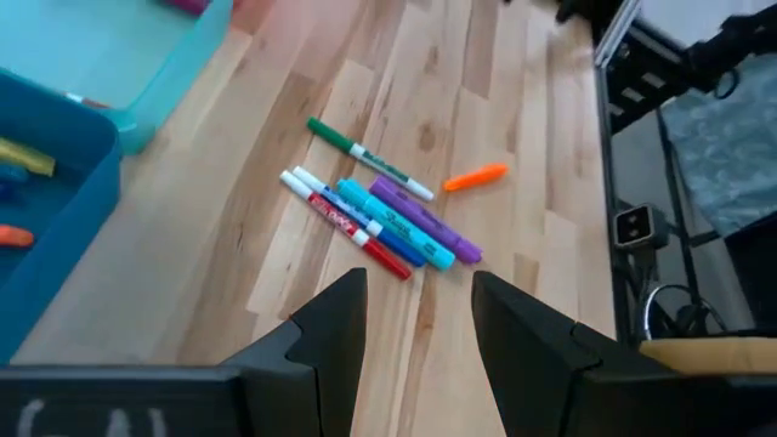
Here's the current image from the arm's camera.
Q1. Along the camera's depth axis, is the blue bin near (39,123) closer or farther than the purple marker near (384,188)?
A1. closer

Q2. The gripper should back off from the orange marker near (492,171); which way should it move sideways?
A2. left

Q3. Compared with the blue bin near (39,123), is the orange marker near (492,171) on the right or the left in the picture?
A3. right

Q4. With respect to the blue bin near (39,123), is the purple marker near (384,188) on the right or the left as seen in the photo?
A4. right

Q5. Which vertical image direction should the gripper follow to line up with the blue bin near (39,123)?
A5. up

Q6. Say the robot moves its gripper 20 inches forward in the direction it's pointing. Would the fingertips end up past where they'd be level with the orange marker near (492,171)?
A6. Yes

